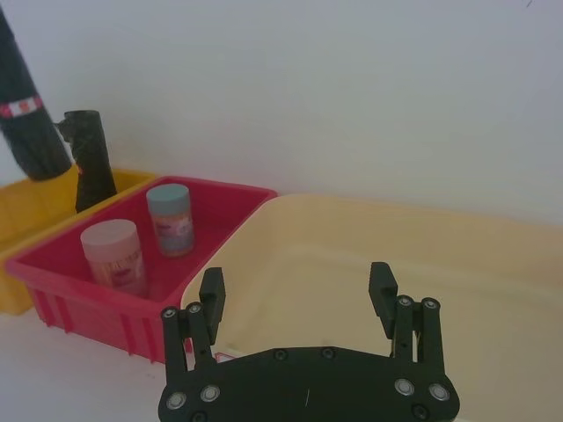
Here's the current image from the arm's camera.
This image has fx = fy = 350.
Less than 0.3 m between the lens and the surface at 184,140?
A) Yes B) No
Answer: B
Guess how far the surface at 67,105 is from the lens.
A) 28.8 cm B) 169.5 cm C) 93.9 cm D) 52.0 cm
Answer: D
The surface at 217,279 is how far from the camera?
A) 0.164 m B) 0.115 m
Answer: A
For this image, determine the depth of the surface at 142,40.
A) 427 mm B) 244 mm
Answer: A
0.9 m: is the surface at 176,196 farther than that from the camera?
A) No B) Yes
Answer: A
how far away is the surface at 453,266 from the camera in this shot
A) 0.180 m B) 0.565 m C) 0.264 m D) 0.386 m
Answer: D
